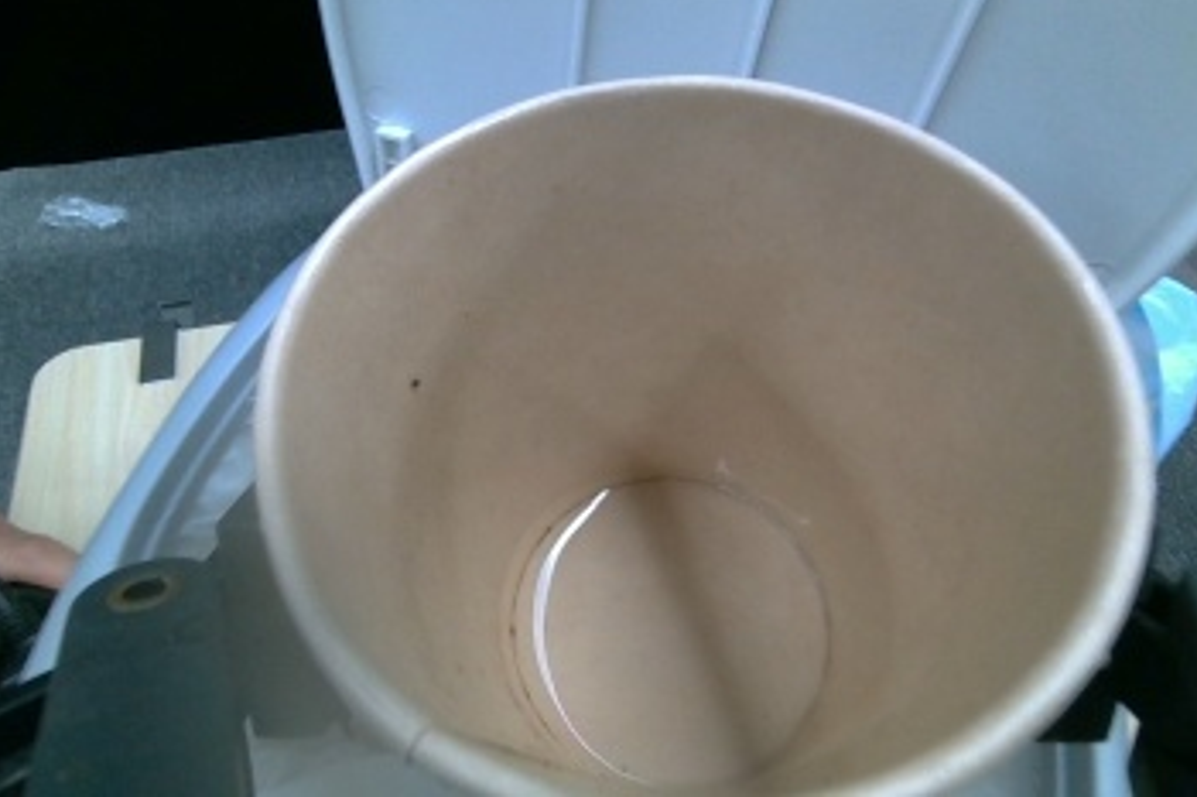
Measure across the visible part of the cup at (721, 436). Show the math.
Physical size ≈ 8.1 cm
Opposite edges: (254, 436), (1150, 436)
Size in the image = 1150 − 254 = 896 px
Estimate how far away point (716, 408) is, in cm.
15.2
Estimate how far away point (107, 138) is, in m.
1.297
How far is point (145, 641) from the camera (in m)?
0.061
